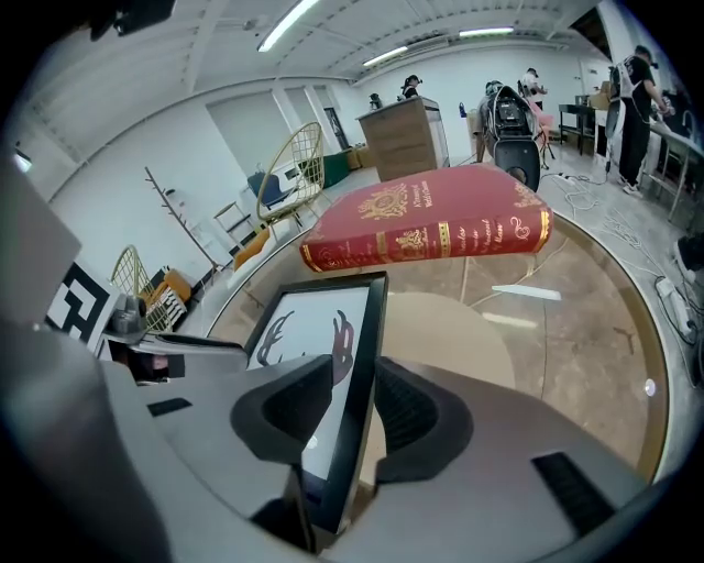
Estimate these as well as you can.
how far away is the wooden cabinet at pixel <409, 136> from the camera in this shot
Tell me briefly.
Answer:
Looking through the camera, the wooden cabinet at pixel <409, 136> is about 0.87 meters away.
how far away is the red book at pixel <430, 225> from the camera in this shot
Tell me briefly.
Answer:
Looking through the camera, the red book at pixel <430, 225> is about 0.14 meters away.
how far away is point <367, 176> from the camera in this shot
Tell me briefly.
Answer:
Looking through the camera, point <367, 176> is about 2.70 meters away.
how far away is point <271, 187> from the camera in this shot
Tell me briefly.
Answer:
Looking through the camera, point <271, 187> is about 1.89 meters away.
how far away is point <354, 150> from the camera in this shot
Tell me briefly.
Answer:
Looking through the camera, point <354, 150> is about 3.29 meters away.
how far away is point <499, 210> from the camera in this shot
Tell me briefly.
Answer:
Looking through the camera, point <499, 210> is about 0.12 meters away.
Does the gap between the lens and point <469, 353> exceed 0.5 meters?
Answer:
nope
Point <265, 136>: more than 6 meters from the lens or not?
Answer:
nope
